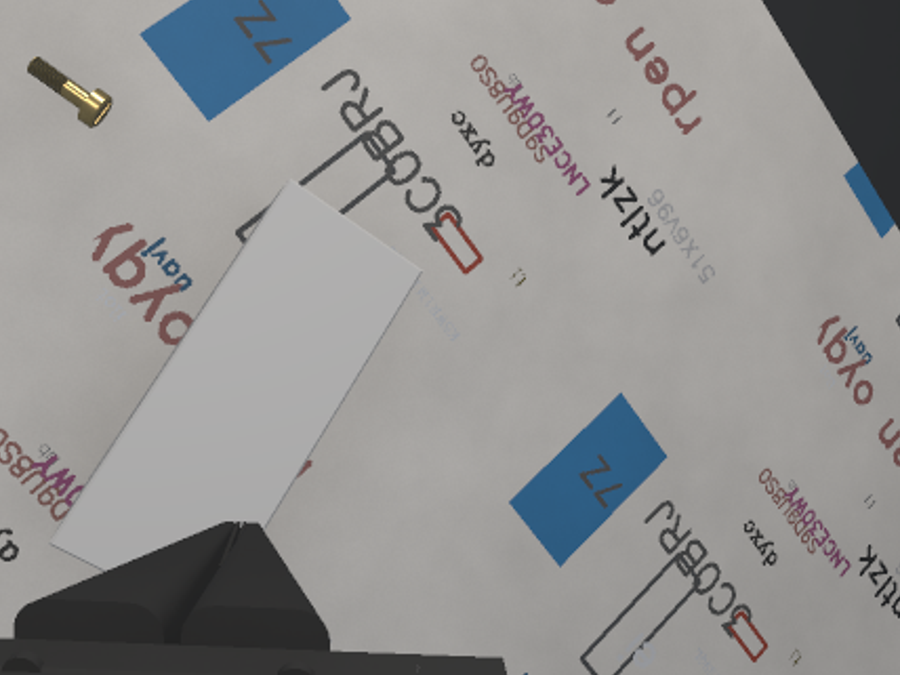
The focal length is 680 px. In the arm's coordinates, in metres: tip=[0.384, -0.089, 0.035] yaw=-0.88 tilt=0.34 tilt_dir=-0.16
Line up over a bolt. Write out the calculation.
Bolt: pixel (72, 93)
Spot straight below the gripper: (230, 484)
Offset right in the image ≈ -0.049 m
Offset up in the image ≈ 0.108 m
Image right, in the arm's axes = (cos(yaw), sin(yaw)) = (cos(-0.88), sin(-0.88)) = (0.637, -0.771)
Image up, in the arm's axes = (-sin(yaw), cos(yaw)) = (0.771, 0.637)
Move = offset right * image right + offset up * image up = -0.049 * (0.637, -0.771) + 0.108 * (0.771, 0.637) = (0.052, 0.107) m
Goal = tip + move = (0.384, -0.089) + (0.052, 0.107) = (0.436, 0.018) m
Distance to move = sqrt(0.052^2 + 0.107^2) = 0.119 m
Already lined up (within 0.02 m)? 0.119 >= 0.02, so no
